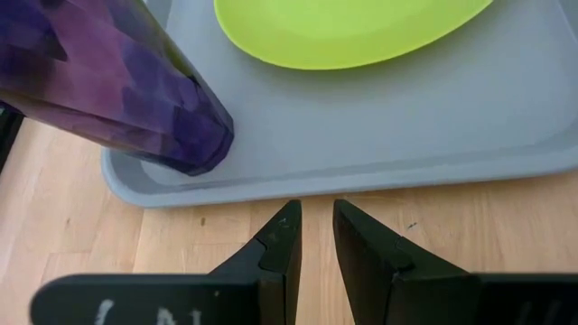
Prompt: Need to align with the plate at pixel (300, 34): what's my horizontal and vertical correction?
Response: Left by 0.3 centimeters, up by 7.4 centimeters

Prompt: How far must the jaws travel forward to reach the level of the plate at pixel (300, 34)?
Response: 15.9 centimeters

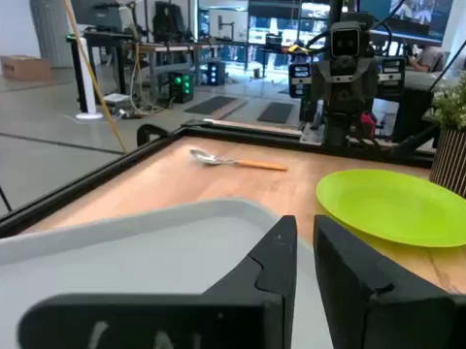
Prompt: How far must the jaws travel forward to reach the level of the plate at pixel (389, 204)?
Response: 37.7 centimeters

